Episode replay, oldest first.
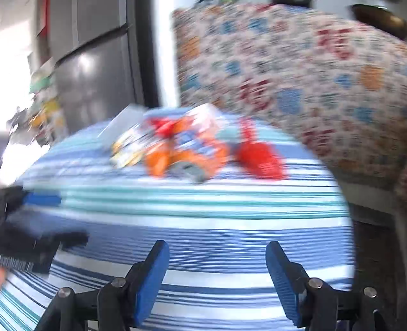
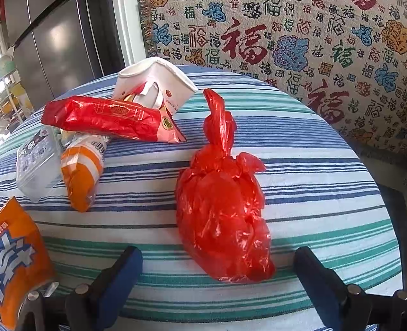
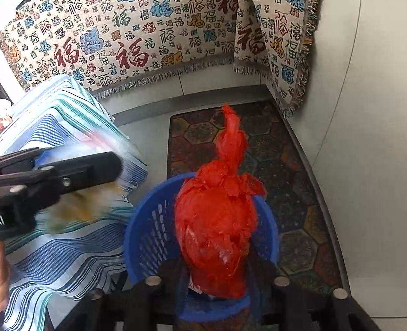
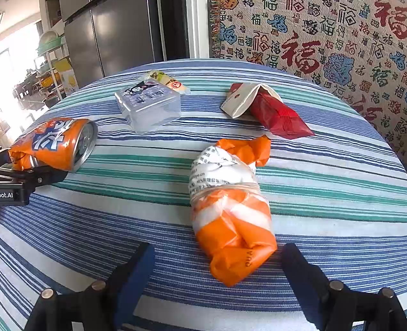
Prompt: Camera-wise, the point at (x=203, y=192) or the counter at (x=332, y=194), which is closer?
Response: The point at (x=203, y=192).

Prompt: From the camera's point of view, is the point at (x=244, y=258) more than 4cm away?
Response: Yes.

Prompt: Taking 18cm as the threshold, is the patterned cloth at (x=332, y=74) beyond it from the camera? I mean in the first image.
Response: Yes.

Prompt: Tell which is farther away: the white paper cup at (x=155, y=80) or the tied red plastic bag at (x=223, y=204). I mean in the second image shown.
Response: The white paper cup.

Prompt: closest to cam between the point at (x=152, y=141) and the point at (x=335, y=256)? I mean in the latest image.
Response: The point at (x=335, y=256).

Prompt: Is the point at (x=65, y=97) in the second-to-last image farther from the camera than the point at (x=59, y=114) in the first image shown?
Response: No.

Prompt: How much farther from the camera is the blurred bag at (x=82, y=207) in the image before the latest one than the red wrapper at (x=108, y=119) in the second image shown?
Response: 12.4cm.

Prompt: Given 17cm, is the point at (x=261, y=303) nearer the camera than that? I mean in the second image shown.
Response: Yes.

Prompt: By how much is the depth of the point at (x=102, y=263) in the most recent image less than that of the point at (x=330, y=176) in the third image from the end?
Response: 3.4cm.

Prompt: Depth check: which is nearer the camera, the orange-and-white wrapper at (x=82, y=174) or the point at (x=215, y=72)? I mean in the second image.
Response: The orange-and-white wrapper at (x=82, y=174).

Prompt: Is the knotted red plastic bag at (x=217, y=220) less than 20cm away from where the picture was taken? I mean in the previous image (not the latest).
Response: Yes.

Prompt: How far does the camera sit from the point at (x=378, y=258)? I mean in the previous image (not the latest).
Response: About 20.3cm.

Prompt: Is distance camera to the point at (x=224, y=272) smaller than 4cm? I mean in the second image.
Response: No.

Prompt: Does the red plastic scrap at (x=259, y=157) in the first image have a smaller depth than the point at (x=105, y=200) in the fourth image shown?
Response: No.

